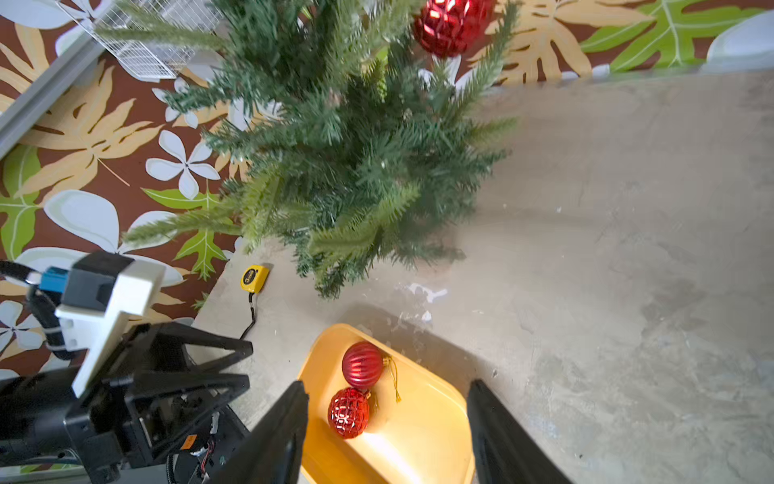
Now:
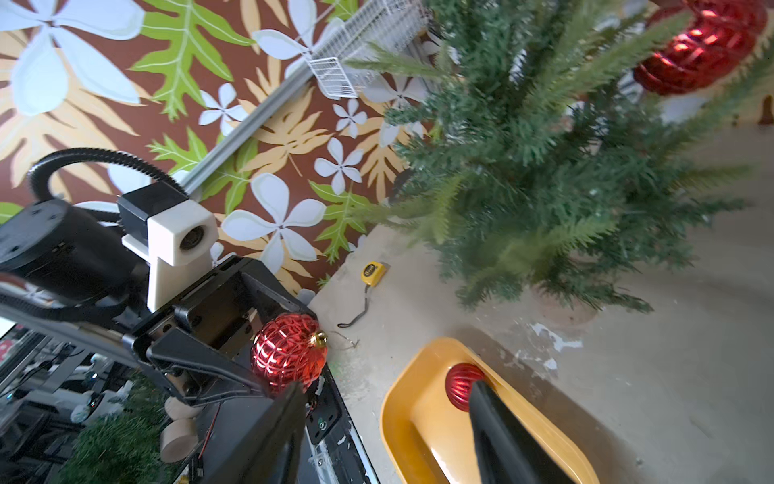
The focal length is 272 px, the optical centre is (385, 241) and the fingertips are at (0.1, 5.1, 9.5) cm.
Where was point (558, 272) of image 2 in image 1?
[404, 238]
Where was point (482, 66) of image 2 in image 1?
[257, 34]
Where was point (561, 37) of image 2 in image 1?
[337, 2]
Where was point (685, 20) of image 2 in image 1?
out of view
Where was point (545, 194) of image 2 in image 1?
[367, 168]
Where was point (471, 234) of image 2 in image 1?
[321, 219]
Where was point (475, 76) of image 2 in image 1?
[242, 46]
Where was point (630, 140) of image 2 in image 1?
[423, 106]
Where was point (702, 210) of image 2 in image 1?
[484, 163]
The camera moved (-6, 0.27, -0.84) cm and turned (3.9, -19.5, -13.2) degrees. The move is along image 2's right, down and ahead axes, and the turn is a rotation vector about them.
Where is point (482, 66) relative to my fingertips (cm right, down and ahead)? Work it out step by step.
In image 1: (257, 34)
Lens distortion: small
With the camera's turn undone = (257, 34) rotated by (-3.9, 19.5, 13.2) degrees = (402, 63)
Shift in x = 402 − 482 = -80 px
Pixels from centre = 402 − 385 = 17 px
Depth = (focal length × move right − pixels from centre × move ahead) / shift = (272 × (-6) − 17 × (-0.84)) / (-80) = (-1632 − (-14.28)) / (-80) = -1617.72 / (-80) = 20.2 cm
Right of the camera ≈ 7.3 cm
Down from the camera ≈ -12.1 cm
From the fingertips = (right, down, depth) − fingertips = (7.3, -12.1, 20.2) − (0.1, 5.1, 9.5) = (7.2, -17.2, 10.7) cm
Between the fingers? no
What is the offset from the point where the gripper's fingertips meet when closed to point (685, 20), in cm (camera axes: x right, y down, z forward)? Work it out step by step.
In image 1: out of view, so can't triangulate
Depth ≈ 14.8 cm
Right of the camera ≈ 16.4 cm
Down from the camera ≈ -11.3 cm
From the fingertips = (right, down, depth) − fingertips = (16.4, -11.3, 14.8) − (0.1, 5.1, 9.5) = (16.3, -16.4, 5.3) cm
Between the fingers? no
